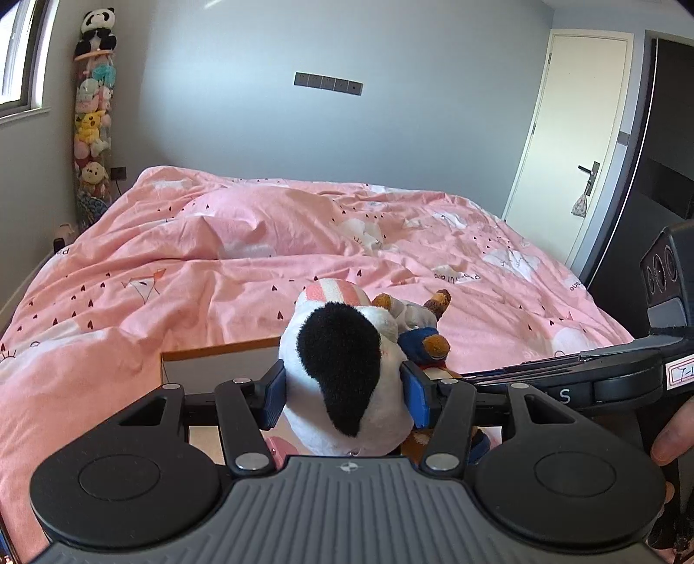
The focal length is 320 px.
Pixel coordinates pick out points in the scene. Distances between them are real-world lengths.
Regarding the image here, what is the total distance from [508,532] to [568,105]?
8.674 feet

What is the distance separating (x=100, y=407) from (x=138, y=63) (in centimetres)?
210.9

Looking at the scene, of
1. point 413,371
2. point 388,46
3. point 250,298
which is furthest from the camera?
point 388,46

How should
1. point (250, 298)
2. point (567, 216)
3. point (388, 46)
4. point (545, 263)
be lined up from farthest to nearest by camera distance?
point (567, 216), point (388, 46), point (545, 263), point (250, 298)

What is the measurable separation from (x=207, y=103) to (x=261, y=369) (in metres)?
1.884

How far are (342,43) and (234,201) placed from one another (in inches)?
61.15

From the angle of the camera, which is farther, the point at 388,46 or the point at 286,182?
the point at 388,46

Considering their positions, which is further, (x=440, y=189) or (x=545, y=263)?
(x=440, y=189)

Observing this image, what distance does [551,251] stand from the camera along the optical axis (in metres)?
2.030

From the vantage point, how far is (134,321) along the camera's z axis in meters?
0.413

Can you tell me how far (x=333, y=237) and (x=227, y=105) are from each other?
4.879 ft

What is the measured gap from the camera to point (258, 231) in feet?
2.337

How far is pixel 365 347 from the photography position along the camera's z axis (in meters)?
0.127

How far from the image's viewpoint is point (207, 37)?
4.445 ft

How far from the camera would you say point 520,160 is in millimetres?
2204

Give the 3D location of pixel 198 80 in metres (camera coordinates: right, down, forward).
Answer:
(-0.901, -1.270, 1.500)

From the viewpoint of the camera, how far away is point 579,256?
1800mm

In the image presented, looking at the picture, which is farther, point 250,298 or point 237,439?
point 250,298

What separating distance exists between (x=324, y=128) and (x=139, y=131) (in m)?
1.218

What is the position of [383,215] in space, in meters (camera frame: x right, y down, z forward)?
(0.111, -0.235, 1.003)

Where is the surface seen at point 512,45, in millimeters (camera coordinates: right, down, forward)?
(1225, -1825, 1662)

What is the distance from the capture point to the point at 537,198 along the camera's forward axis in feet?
6.899

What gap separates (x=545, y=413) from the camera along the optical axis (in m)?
0.074
